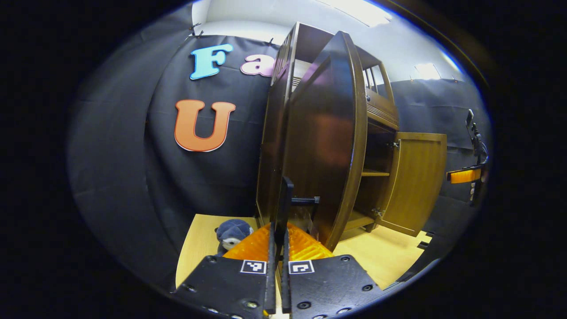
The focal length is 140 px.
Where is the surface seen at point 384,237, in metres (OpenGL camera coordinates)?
(0.531, -0.443, -0.485)

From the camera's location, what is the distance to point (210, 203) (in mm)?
713

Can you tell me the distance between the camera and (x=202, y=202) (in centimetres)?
69.4

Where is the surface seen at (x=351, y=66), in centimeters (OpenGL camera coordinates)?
(7.7, 12.1, -10.9)

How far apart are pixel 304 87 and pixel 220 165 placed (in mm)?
633

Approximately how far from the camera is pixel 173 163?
1.955ft

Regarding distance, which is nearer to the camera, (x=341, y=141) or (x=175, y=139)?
(x=341, y=141)

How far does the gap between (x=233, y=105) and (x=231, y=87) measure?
13.9cm

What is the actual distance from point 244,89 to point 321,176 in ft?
2.592

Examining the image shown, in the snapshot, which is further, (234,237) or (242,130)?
(242,130)

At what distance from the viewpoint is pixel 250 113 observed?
74.6 cm

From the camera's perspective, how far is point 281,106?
14.66 inches

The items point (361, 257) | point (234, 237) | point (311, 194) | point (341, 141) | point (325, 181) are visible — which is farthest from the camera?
point (361, 257)

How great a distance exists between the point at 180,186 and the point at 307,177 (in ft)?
2.439

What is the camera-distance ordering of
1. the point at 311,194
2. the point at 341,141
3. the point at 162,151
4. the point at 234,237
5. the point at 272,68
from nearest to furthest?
1. the point at 341,141
2. the point at 311,194
3. the point at 234,237
4. the point at 162,151
5. the point at 272,68

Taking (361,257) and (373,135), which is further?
(373,135)

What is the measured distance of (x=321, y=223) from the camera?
0.150 meters

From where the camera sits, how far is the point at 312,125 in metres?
0.207

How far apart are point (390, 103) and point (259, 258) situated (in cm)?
75.5

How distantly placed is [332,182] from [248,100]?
2.514 ft

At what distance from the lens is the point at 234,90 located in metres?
0.693

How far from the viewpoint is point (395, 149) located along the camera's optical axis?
508 mm

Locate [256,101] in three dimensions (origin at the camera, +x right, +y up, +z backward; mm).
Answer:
(-148, 399, -752)
